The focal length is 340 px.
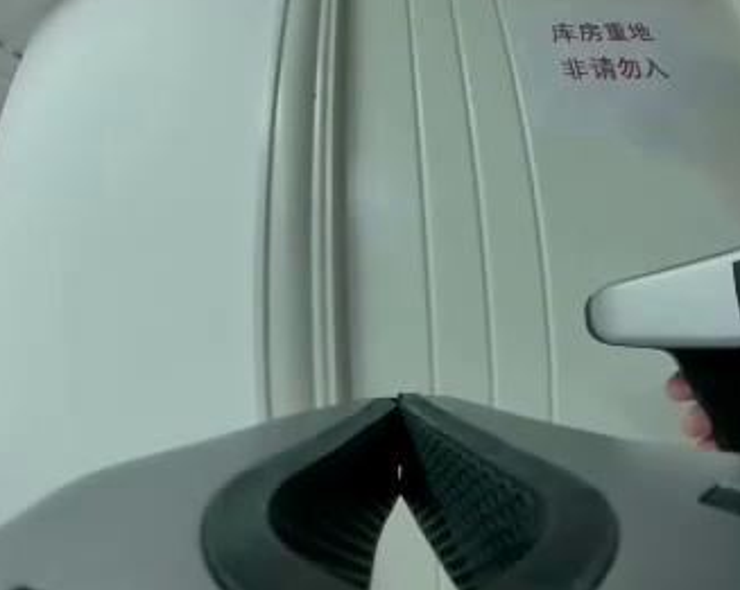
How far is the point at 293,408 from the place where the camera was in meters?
0.48

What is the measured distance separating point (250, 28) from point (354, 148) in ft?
1.16

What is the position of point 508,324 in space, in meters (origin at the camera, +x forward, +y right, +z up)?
(0.448, 0.187, -0.044)

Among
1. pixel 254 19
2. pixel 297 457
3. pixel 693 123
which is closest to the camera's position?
pixel 297 457

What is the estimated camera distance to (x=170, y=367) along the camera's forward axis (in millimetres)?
552

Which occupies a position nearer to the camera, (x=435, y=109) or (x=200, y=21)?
(x=435, y=109)

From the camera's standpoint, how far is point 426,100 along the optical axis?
479 mm

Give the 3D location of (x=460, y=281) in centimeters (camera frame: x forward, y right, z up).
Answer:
(46.6, 12.6, 1.7)

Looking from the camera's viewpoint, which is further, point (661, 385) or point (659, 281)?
point (661, 385)

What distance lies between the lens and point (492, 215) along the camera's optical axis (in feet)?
1.49

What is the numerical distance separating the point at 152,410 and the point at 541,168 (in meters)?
0.76

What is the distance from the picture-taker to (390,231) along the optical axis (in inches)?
19.47

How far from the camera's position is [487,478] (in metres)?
0.07

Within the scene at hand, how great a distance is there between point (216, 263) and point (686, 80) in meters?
0.83

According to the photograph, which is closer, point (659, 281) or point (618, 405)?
point (659, 281)

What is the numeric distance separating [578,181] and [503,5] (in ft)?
1.15

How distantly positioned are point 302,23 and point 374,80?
0.18 metres

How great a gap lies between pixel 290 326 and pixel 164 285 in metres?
0.26

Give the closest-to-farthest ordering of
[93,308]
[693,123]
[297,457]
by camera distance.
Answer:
1. [297,457]
2. [693,123]
3. [93,308]

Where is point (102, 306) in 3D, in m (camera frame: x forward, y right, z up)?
(0.609, -0.539, -0.041)

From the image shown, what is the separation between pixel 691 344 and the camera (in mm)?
86

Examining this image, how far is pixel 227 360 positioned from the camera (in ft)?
1.70

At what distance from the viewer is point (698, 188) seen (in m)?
0.36
